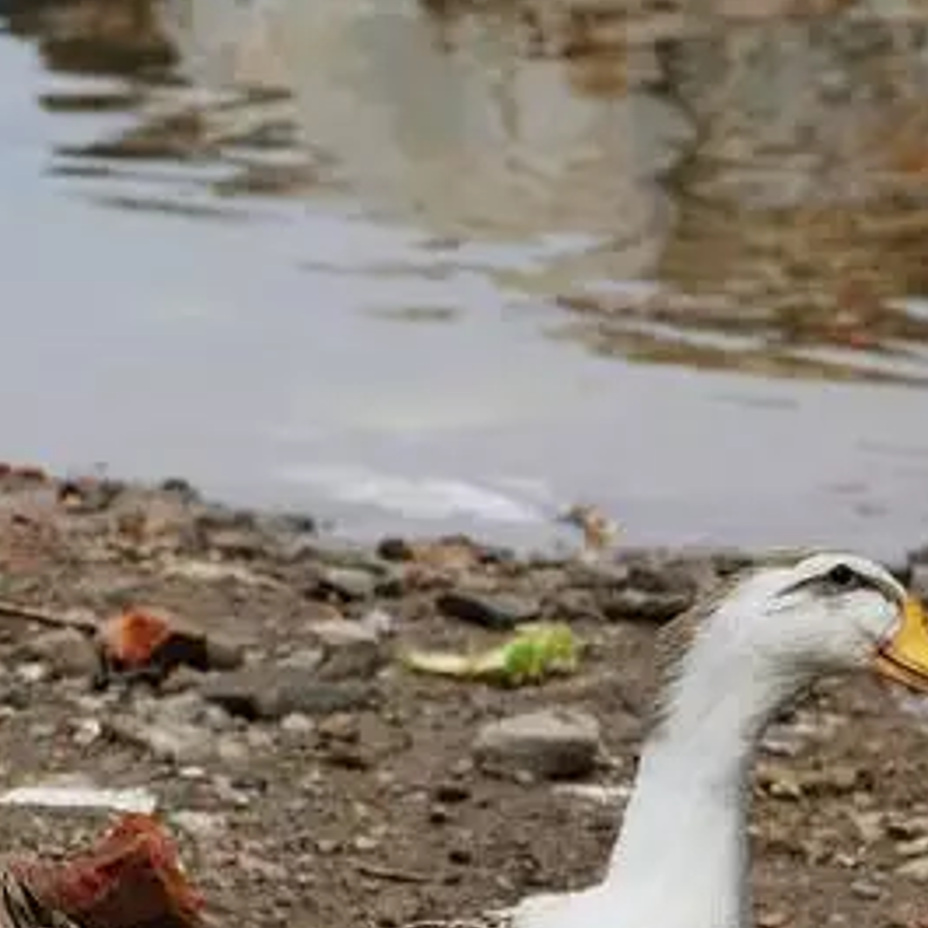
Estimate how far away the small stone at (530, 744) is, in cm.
1400.6
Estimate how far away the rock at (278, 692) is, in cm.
1444.1
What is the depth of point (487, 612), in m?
15.508
